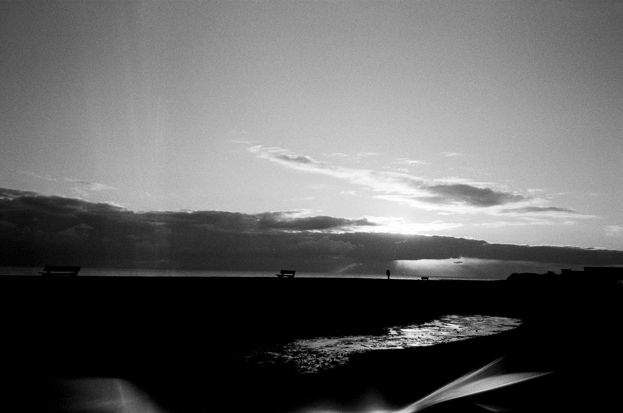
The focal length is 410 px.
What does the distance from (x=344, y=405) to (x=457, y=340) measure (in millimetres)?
8939

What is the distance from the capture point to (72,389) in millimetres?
7594

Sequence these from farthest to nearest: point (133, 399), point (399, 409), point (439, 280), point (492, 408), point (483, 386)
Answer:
point (439, 280)
point (133, 399)
point (399, 409)
point (483, 386)
point (492, 408)

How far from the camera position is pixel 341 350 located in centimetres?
1225

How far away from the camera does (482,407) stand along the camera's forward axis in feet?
9.78

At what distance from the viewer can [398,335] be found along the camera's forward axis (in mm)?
15781

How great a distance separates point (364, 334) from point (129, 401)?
10059mm

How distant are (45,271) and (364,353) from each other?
22.4 metres

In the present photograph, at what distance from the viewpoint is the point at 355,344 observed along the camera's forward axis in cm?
1347

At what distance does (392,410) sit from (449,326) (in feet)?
47.1

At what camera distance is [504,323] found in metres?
19.9

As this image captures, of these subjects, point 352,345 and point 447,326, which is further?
point 447,326

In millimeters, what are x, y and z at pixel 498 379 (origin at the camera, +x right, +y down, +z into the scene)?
(1759, 1630, 3840)

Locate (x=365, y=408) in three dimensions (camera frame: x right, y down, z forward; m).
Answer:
(0.84, 3.13, 6.32)

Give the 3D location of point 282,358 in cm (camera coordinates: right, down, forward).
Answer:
(-78, 408, 1098)

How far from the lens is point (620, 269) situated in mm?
49969

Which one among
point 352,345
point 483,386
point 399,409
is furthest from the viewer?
point 352,345

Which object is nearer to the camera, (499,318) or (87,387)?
(87,387)

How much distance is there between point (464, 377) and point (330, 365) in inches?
191

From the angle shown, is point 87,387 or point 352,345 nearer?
point 87,387

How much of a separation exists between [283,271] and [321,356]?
30.5 m

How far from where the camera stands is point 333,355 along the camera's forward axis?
1145 cm

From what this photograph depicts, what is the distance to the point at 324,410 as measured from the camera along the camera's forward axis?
6535 mm
